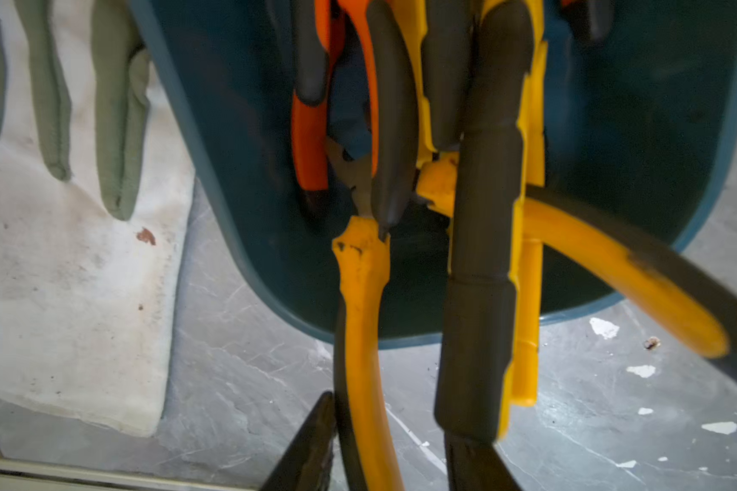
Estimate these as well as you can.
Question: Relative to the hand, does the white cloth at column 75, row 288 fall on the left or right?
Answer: To reach the white cloth at column 75, row 288, the hand has to go left.

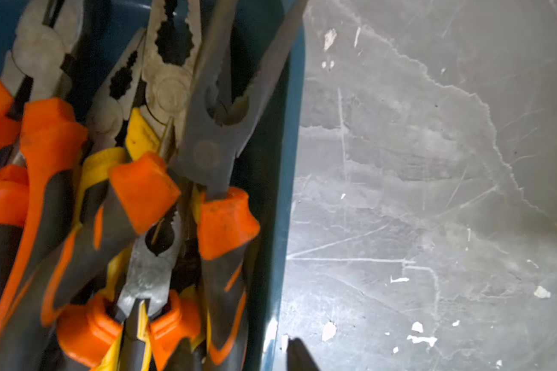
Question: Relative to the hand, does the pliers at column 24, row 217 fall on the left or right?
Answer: To reach the pliers at column 24, row 217, the hand has to go left.

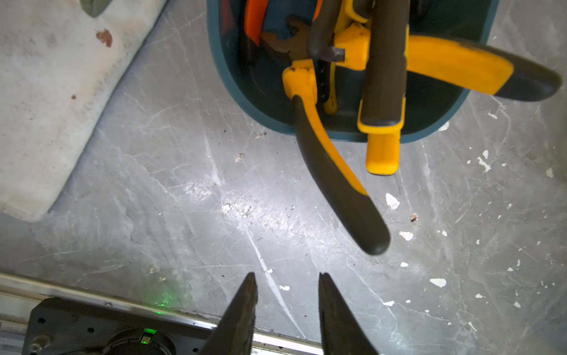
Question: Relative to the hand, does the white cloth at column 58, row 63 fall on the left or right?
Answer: To reach the white cloth at column 58, row 63, the hand has to go left.

